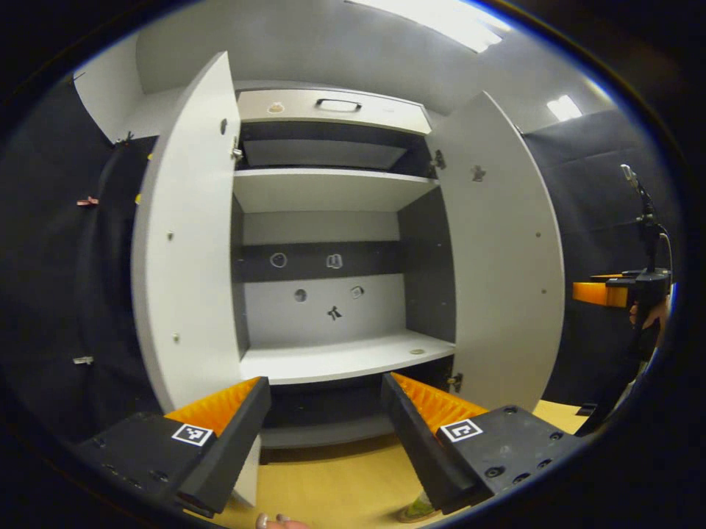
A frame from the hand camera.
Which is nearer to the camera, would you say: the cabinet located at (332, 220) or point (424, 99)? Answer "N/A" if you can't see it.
The cabinet located at (332, 220).

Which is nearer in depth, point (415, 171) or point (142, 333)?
Point (142, 333).

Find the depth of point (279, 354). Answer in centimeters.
50.8 centimetres.

